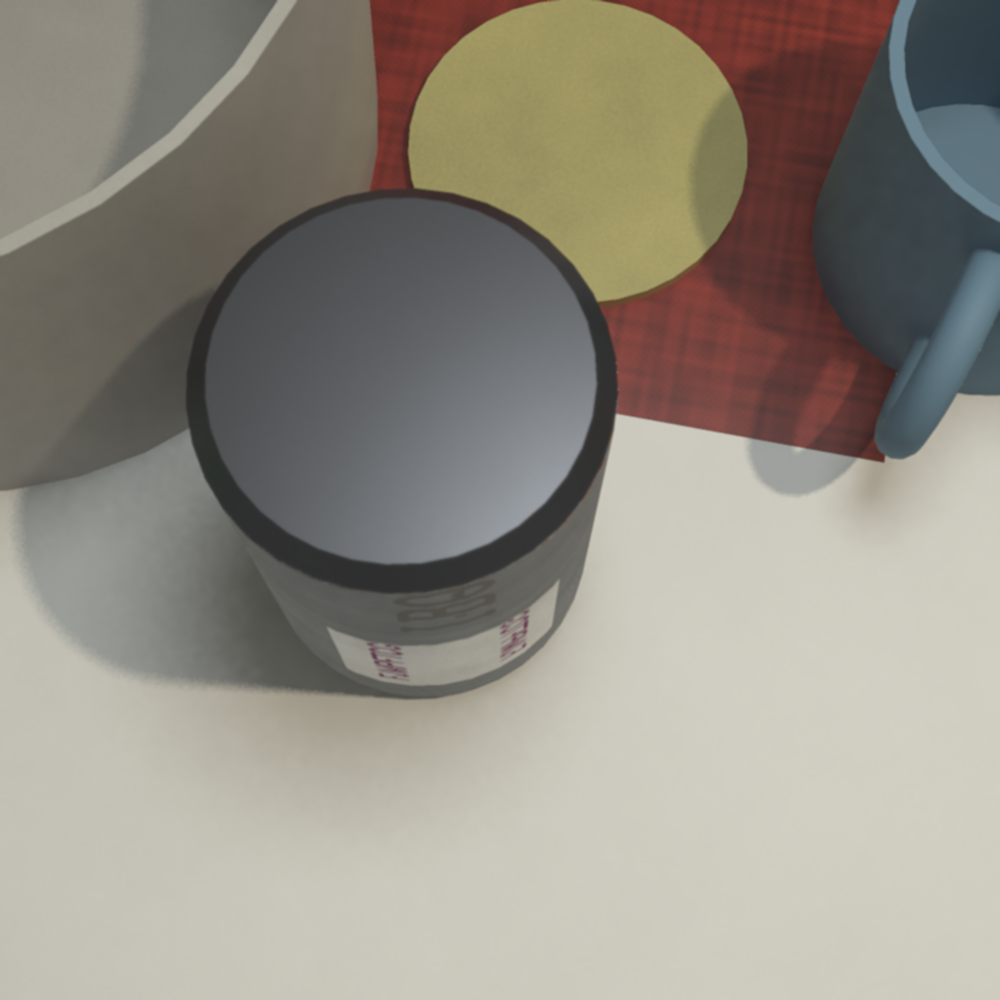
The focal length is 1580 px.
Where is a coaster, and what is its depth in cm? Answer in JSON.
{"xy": [588, 139], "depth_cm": 39.8}
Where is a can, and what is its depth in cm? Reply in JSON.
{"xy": [408, 432], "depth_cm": 26.3}
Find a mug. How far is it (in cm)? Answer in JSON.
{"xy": [921, 215], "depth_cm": 32.5}
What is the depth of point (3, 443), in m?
0.344
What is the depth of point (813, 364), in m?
0.385
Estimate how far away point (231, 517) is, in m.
0.263
